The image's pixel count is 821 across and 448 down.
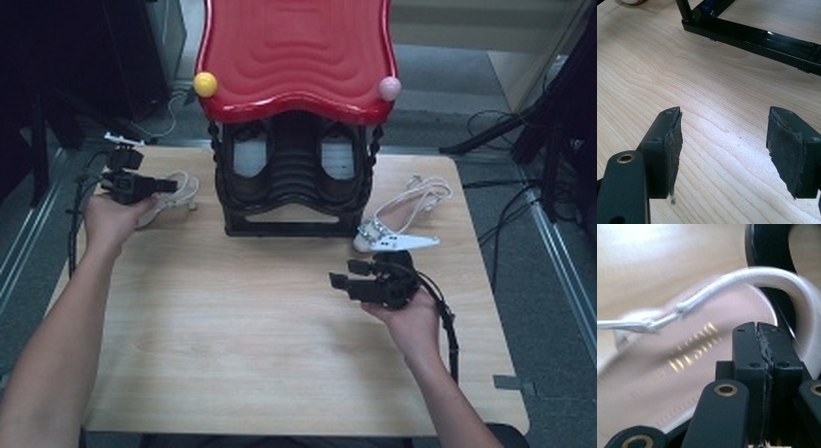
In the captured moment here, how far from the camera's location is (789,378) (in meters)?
0.08

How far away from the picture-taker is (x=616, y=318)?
195 mm

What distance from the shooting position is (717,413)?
66 mm

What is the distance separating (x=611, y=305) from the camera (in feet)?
0.65

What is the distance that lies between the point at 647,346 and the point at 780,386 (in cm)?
11.3

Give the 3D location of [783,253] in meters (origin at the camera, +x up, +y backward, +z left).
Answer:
(0.075, -0.252, -0.068)

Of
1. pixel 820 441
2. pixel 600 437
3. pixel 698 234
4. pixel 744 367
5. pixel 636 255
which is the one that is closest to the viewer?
pixel 820 441

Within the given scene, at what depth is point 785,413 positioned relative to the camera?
0.271ft

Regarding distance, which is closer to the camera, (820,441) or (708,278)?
(820,441)

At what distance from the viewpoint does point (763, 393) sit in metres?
0.08

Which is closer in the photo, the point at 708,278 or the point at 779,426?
the point at 779,426

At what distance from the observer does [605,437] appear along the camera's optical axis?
161 mm

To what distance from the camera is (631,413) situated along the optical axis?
16.8cm

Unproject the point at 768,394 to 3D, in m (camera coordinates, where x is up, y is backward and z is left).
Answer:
(-0.018, -0.084, -0.018)

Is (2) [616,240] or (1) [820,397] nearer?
(1) [820,397]

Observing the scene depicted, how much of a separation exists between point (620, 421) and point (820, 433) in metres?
0.13

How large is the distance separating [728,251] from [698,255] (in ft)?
0.10

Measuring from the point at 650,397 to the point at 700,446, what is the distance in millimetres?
121

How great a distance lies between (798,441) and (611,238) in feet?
0.67

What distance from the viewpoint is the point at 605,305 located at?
0.645 feet

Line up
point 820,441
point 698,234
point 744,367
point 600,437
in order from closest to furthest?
point 820,441, point 744,367, point 600,437, point 698,234

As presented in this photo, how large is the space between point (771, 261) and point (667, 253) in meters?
0.09

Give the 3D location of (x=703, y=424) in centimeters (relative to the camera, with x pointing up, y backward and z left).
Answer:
(-2.0, -6.2, 0.1)
